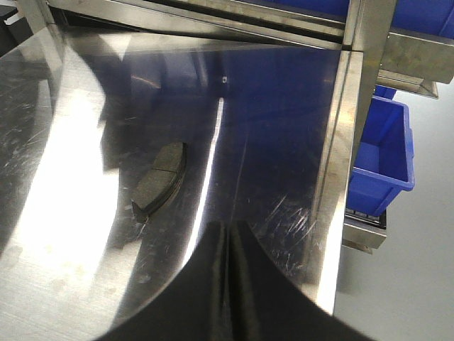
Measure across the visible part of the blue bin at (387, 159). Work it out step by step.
True span: about 38.2 cm
Opposite edges: (372, 215), (403, 104)
Apparent span = sqrt((403 - 372)^2 + (215 - 104)^2) = 115 px
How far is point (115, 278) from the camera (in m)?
0.325
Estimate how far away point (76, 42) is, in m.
0.671
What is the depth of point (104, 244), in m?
0.352
